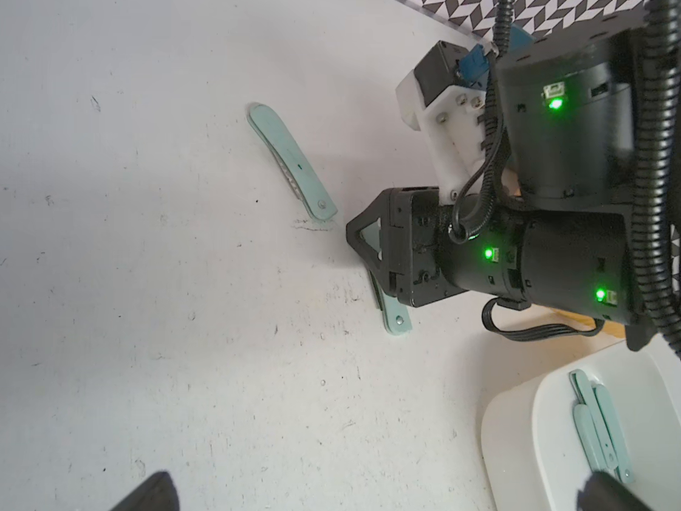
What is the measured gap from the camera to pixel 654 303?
0.466 feet

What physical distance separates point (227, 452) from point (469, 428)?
20.5cm

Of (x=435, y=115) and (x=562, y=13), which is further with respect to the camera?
(x=562, y=13)

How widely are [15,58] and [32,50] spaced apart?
11mm

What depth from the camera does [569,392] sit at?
42.8 centimetres

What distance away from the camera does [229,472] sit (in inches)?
9.37

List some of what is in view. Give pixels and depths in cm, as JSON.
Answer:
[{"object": "white storage box", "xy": [519, 428], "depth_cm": 30.7}]

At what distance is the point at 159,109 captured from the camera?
0.950ft

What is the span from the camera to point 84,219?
242 mm

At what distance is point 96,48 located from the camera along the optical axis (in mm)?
281

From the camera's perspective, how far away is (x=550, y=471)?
14.78 inches

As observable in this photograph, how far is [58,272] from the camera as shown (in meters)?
0.227

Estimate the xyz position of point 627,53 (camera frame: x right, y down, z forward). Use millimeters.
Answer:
(102, -68, 139)

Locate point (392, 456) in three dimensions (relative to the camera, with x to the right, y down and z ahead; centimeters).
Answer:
(3.9, 13.6, 29.5)

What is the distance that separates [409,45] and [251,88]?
23.5cm

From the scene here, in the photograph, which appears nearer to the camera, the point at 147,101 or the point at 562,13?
the point at 147,101

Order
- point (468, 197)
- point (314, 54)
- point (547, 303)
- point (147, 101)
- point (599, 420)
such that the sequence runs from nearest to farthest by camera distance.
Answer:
point (547, 303)
point (468, 197)
point (147, 101)
point (314, 54)
point (599, 420)

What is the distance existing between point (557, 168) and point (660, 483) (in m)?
0.432
